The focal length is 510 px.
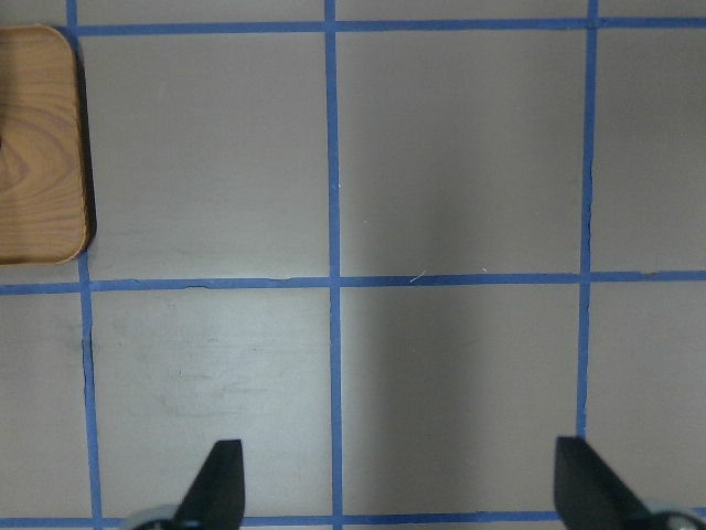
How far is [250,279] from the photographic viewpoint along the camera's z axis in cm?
49.0

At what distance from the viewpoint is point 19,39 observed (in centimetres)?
46.9

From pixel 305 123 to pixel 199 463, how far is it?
34.7 centimetres

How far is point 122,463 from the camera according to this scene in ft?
1.652

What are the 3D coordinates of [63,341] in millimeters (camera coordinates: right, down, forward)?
(-286, 75, 494)

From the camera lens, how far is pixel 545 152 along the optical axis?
0.482 m

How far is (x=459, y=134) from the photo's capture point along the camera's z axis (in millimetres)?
480

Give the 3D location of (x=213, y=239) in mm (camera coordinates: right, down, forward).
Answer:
(-138, -24, 487)

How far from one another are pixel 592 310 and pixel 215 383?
0.373m

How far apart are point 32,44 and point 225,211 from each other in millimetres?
233

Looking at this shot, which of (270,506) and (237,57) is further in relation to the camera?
(270,506)

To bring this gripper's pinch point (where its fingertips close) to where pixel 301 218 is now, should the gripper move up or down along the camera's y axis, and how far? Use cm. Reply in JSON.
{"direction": "up", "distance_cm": 10.2}

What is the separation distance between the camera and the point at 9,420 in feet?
1.640

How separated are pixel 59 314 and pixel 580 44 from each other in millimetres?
557

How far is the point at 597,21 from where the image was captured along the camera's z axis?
473mm

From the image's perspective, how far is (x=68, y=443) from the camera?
0.502 metres

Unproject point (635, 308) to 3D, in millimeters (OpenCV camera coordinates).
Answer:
(269, 43, 493)

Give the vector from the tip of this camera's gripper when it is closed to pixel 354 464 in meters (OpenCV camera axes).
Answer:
(-0.015, 0.139, 0.344)

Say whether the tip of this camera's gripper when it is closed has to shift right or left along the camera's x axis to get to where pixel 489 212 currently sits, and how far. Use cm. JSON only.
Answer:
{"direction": "right", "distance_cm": 11.3}

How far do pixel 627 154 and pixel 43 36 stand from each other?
0.555m

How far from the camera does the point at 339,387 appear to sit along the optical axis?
0.498m

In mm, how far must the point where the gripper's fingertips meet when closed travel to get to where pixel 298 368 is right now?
346

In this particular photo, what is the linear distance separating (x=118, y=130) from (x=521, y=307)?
0.417 meters
